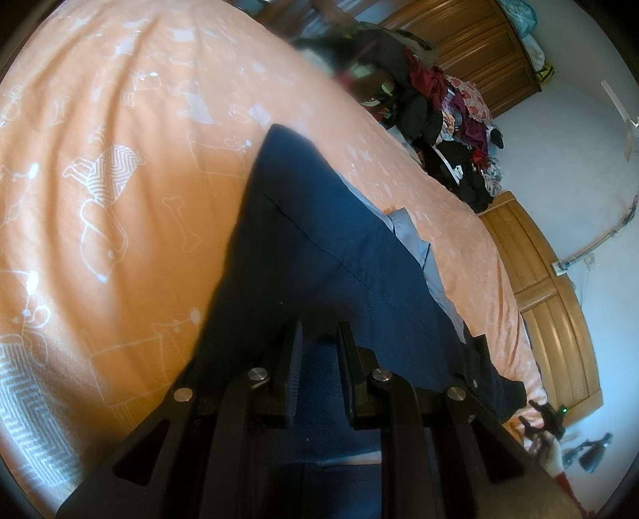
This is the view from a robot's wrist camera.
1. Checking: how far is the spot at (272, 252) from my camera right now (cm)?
12.6 cm
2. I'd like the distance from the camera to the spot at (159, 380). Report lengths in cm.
6.3 cm
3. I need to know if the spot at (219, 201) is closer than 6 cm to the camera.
no
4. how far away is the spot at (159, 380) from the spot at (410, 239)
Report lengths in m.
0.308 m
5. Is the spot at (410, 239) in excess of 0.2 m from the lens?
yes
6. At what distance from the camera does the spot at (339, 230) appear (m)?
0.185 m
